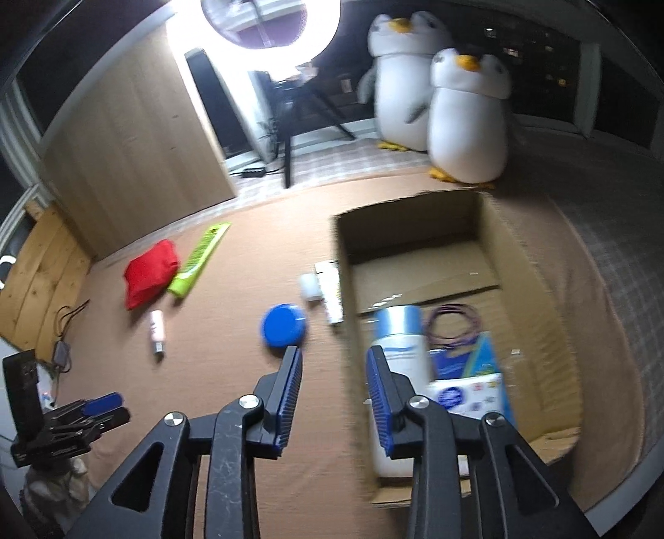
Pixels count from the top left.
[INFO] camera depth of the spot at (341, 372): 0.24 m
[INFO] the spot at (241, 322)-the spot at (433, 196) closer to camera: the spot at (433, 196)
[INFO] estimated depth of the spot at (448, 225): 0.27 m
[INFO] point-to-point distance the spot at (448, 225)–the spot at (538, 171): 0.28 m
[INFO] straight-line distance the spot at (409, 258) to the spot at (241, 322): 0.21 m
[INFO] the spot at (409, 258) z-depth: 0.28 m
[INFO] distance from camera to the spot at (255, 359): 0.27 m
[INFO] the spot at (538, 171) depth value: 0.32 m
